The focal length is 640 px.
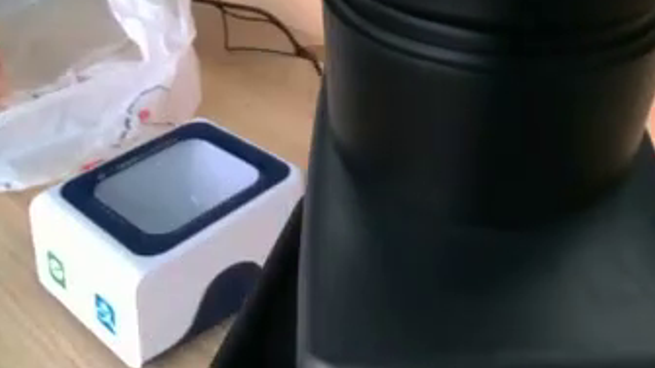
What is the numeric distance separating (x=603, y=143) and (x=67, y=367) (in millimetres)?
293

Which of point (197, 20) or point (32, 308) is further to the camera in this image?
point (197, 20)

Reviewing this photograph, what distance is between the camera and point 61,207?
31.0cm

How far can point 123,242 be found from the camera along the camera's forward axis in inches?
11.23

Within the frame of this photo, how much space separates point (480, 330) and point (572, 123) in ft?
0.072

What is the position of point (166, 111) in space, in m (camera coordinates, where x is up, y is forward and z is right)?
(0.050, 0.474, -0.112)

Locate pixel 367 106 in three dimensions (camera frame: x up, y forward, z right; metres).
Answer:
(0.008, 0.067, 0.004)

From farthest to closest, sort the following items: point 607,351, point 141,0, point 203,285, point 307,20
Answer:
point 307,20 > point 141,0 > point 203,285 > point 607,351

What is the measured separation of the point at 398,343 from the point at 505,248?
1.6cm

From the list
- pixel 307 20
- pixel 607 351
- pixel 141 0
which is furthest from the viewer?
pixel 307 20

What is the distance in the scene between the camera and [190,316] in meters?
0.295

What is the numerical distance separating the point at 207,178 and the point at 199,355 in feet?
0.283

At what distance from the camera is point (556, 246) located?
66 millimetres

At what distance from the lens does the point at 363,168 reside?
0.072 m

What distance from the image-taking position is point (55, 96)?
43.5cm

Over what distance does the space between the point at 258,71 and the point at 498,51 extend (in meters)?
0.571

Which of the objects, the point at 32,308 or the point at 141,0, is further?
the point at 141,0

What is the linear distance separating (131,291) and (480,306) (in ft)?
0.752

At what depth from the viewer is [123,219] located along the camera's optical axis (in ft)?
0.989

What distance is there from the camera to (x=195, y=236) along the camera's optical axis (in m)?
0.284

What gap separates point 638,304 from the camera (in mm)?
60

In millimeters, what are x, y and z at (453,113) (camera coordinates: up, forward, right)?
(7, 61, 12)

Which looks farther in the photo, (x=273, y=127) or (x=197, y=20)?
(x=197, y=20)
